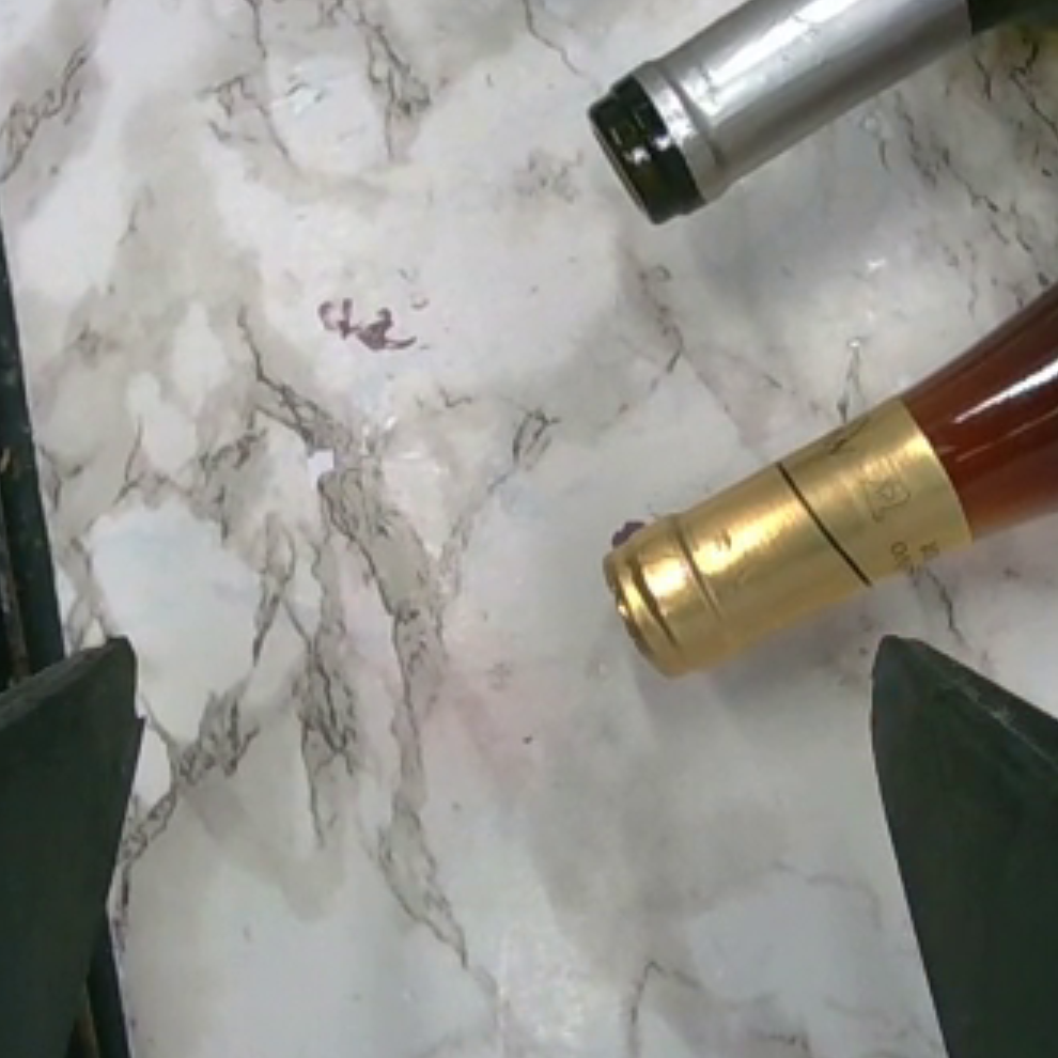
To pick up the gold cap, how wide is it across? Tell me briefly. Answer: The gold cap measures 27 mm across.
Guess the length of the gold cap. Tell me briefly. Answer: Measured along its longest side, the gold cap is about 62 mm.
